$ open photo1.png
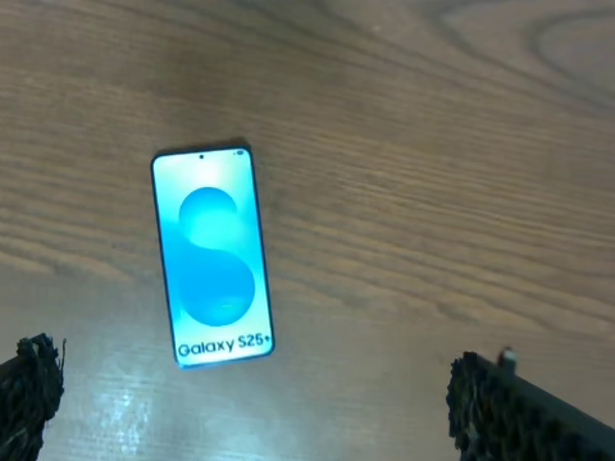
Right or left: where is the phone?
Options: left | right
left
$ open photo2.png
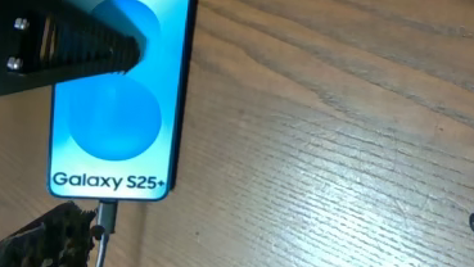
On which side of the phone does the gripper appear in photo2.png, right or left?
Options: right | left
right
